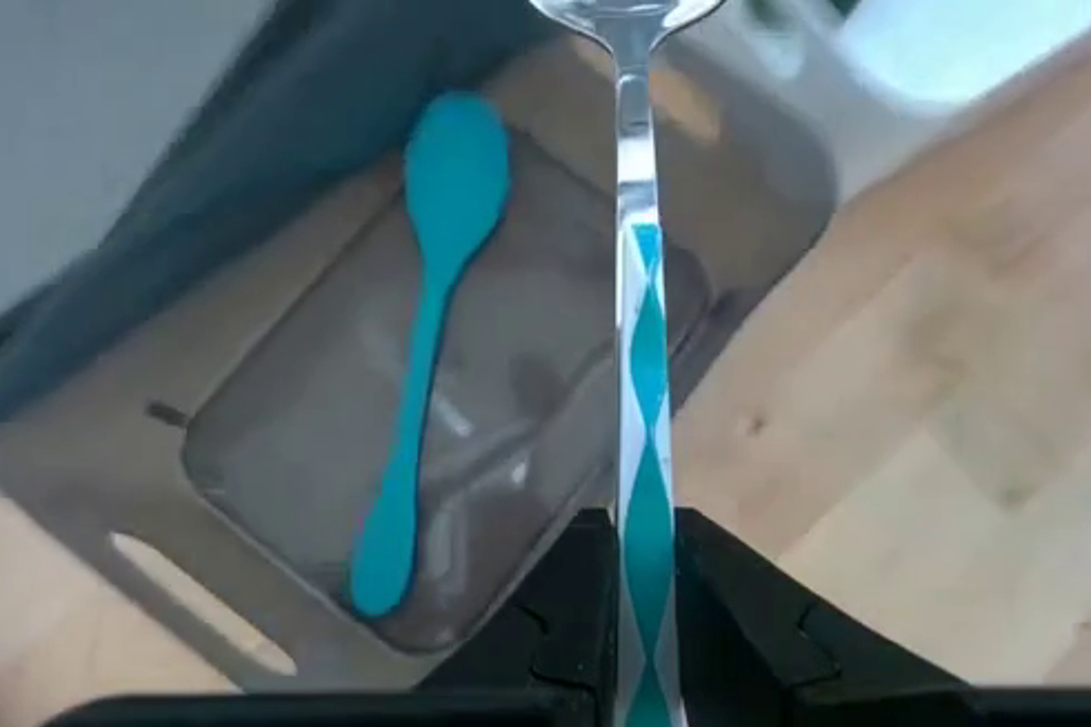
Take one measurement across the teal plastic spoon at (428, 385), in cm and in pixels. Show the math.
True size: about 17.6 cm
Opposite edges: (399, 603), (467, 94)
Size in pixels = sqrt((467 - 399)^2 + (603 - 94)^2) = 514 px
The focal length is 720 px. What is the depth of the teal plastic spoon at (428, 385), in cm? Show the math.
Depth = focal length * true size / size in pixels = 720 * 17.6 / 514 = 24.7 cm
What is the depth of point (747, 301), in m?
0.267
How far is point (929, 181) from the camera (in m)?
0.283
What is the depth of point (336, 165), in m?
0.241
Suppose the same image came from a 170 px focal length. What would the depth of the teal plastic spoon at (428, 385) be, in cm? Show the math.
Depth = focal length * true size / size in pixels = 170 * 17.6 / 514 = 5.8 cm
